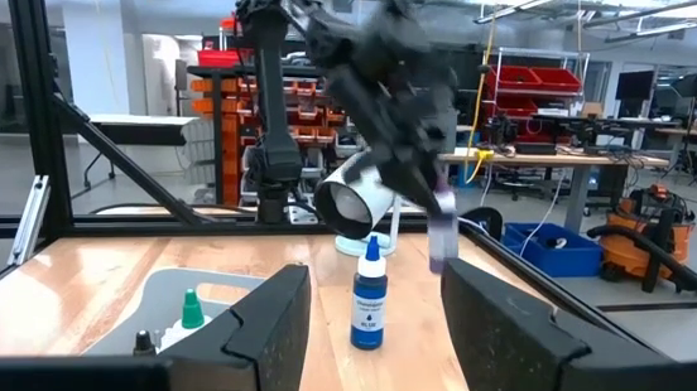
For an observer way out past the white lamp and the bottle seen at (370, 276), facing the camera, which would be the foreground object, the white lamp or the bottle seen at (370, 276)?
The white lamp.
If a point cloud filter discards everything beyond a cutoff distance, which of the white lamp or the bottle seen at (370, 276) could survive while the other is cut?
The bottle.
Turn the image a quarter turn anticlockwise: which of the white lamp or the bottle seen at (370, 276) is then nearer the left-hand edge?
The white lamp.
